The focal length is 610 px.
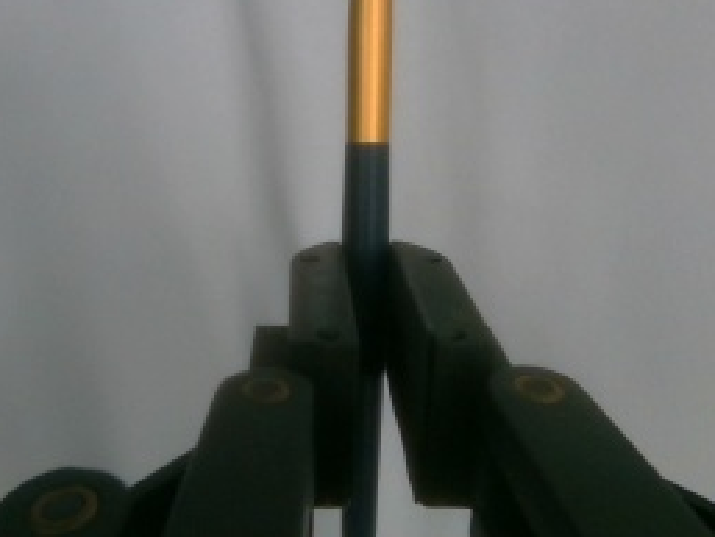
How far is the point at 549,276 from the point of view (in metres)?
0.17

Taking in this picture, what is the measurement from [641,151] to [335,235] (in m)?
0.09

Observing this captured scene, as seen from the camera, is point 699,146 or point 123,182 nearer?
point 123,182

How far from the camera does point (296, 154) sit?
0.501ft

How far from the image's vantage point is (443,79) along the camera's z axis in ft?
0.52

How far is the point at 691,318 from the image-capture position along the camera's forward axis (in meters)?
0.18

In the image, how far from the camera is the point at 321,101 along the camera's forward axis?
0.501ft

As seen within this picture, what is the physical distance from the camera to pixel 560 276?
16.8 cm

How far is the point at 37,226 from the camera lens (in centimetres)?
14.4

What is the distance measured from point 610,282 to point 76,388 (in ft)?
0.47

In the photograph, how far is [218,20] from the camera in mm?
146

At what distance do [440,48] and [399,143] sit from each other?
2.7 centimetres

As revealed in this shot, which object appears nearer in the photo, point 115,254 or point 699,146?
point 115,254

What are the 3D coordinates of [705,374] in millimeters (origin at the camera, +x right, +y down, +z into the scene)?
(97, 29, 178)

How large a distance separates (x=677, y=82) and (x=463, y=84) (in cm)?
6.0

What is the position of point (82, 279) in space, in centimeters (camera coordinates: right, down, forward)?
(-6.9, 0.3, 14.7)

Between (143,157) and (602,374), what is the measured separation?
13.6 centimetres

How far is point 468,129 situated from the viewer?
16.0 cm

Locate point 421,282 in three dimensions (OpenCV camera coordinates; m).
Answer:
(0.009, 0.002, 0.087)

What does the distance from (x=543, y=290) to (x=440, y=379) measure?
0.339 feet
